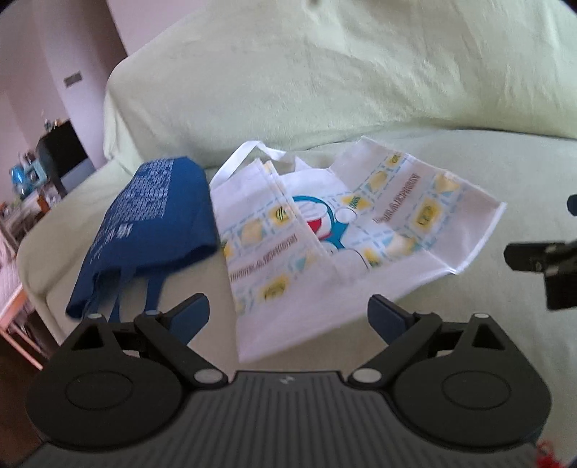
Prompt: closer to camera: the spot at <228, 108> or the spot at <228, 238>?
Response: the spot at <228, 238>

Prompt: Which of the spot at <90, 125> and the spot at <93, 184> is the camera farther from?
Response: the spot at <90, 125>

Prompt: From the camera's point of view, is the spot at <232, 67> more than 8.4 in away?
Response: yes

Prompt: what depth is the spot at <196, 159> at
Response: around 26.9 in

